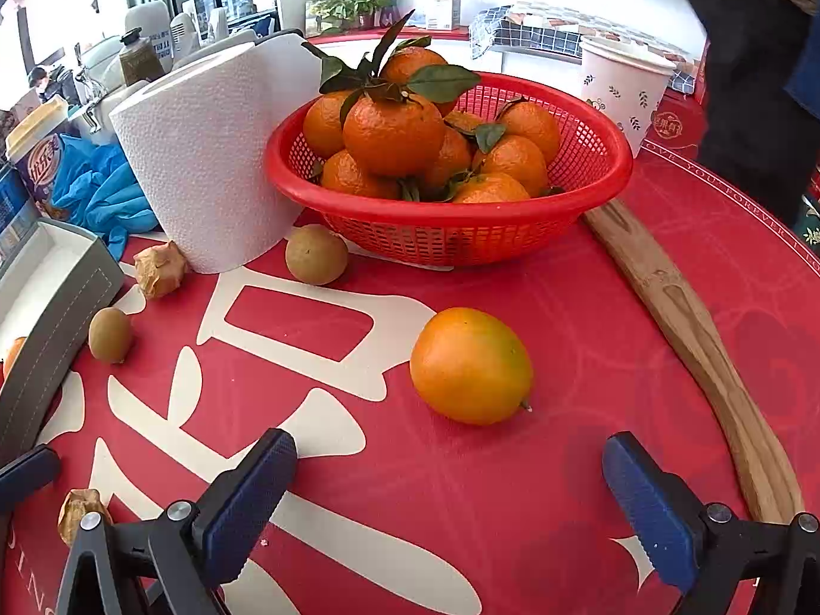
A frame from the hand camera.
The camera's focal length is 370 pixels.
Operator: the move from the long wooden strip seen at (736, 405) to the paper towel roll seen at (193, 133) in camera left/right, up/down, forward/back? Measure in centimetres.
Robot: Left: 21.3 centimetres, up: 10.7 centimetres, back: 0.5 centimetres.
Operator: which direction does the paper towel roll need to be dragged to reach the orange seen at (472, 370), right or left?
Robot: Right.
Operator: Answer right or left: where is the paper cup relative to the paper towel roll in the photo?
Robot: Right.
